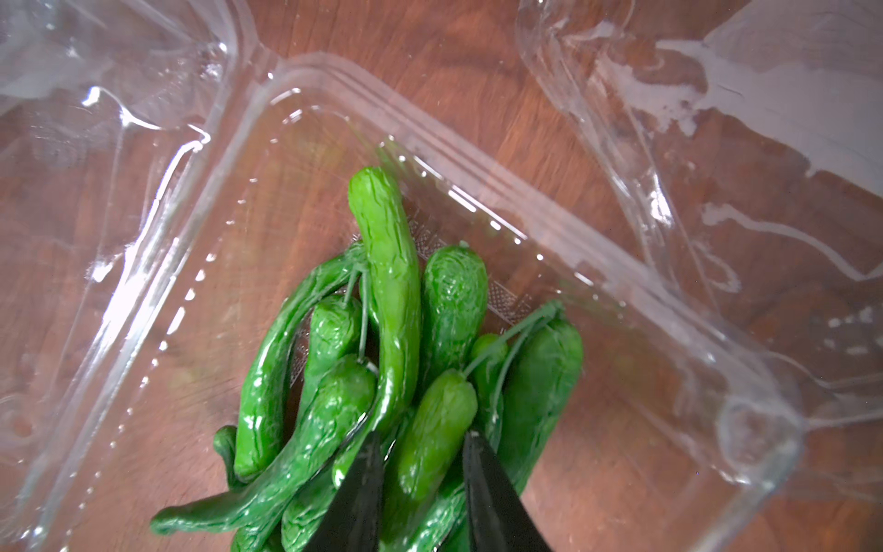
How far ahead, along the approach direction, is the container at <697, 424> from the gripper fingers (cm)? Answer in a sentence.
Only counting the approach direction, the container at <697, 424> is forward of the fingertip plane by 1.2 centimeters.

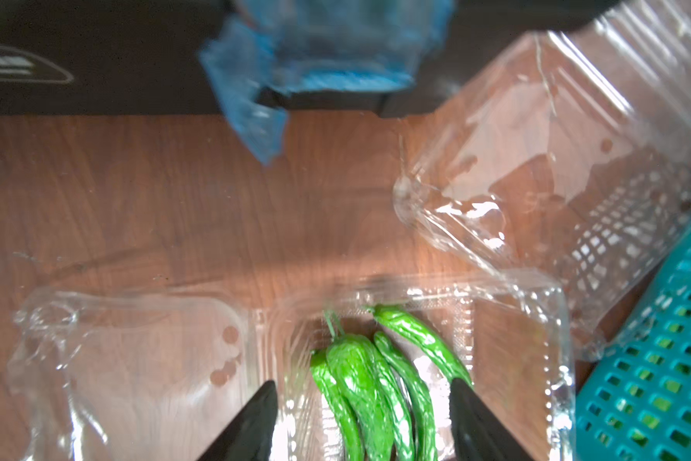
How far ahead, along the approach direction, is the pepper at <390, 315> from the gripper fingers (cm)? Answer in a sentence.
Only counting the approach direction, the pepper at <390, 315> is forward of the fingertip plane by 5.0 centimeters.

